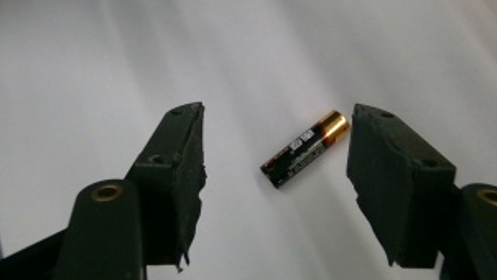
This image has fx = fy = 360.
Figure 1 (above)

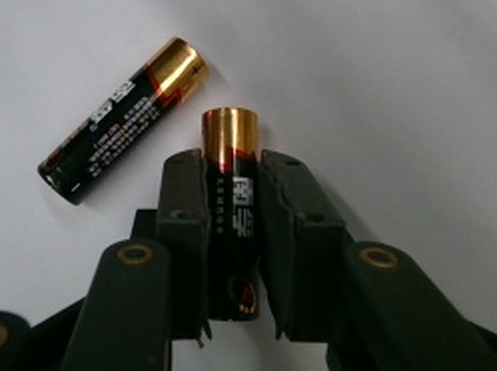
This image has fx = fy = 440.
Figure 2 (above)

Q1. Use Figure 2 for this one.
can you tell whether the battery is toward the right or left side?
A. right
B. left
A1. B. left

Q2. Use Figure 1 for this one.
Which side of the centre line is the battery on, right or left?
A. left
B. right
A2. B. right

